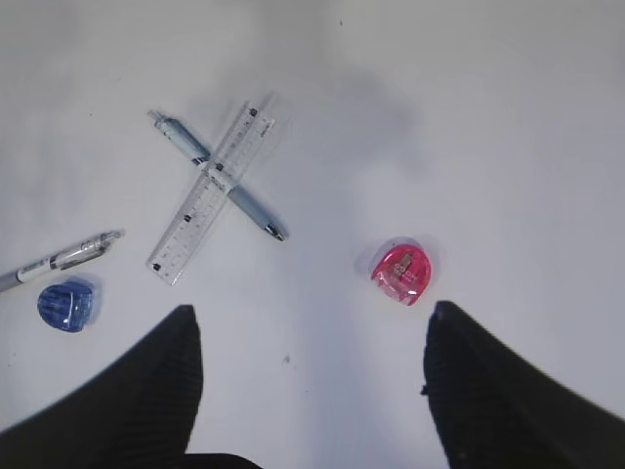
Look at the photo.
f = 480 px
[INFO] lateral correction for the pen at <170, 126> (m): left by 0.11
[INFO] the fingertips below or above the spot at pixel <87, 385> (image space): above
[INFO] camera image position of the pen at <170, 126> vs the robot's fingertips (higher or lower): higher
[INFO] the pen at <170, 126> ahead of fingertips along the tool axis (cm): 28
